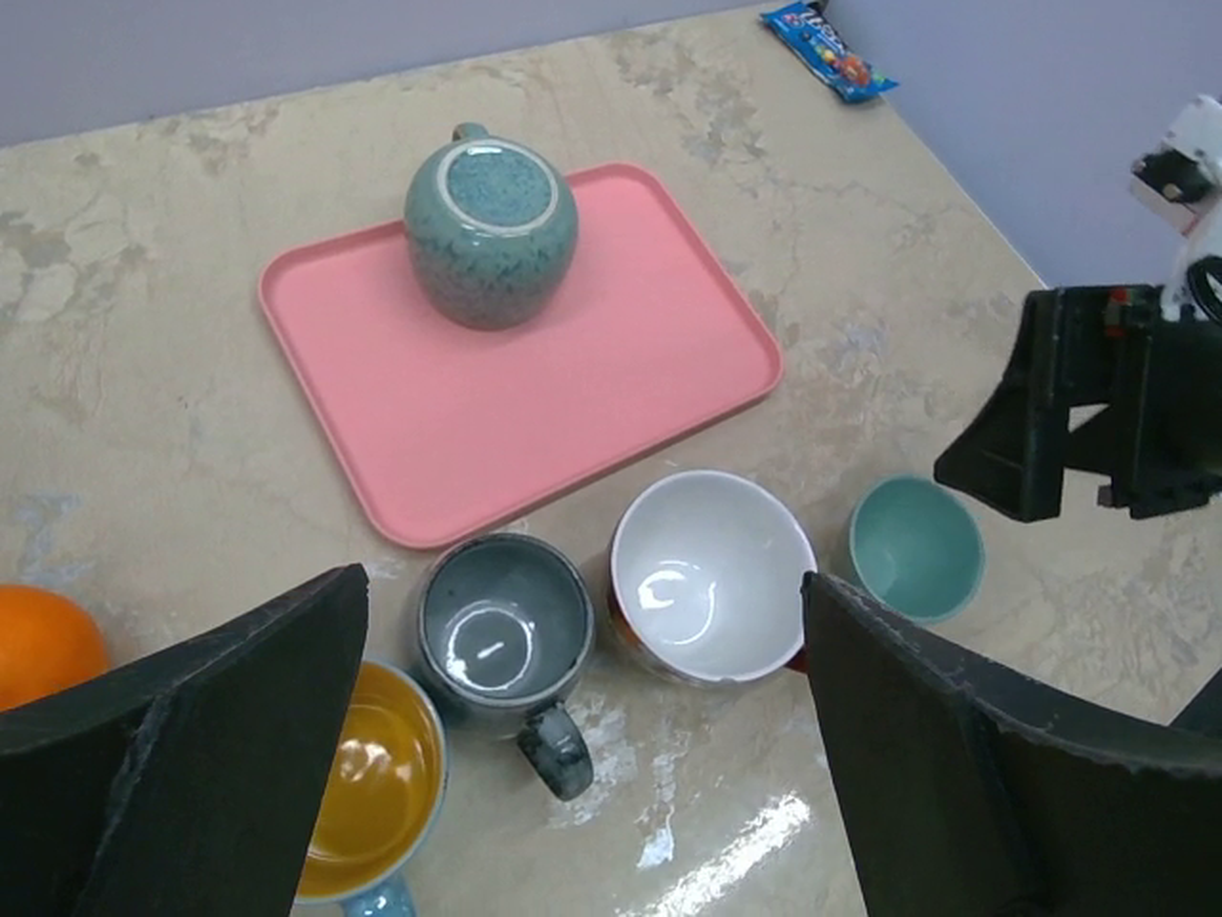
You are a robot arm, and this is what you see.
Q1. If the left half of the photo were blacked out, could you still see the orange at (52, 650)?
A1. No.

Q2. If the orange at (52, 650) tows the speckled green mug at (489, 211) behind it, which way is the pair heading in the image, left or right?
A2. Left.

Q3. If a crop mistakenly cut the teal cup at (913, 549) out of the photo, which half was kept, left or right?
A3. Left.

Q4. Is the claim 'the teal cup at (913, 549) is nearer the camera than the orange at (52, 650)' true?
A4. No.

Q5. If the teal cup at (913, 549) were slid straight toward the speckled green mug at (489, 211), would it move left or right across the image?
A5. Left.

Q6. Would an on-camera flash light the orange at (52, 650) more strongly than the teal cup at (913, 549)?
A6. Yes.

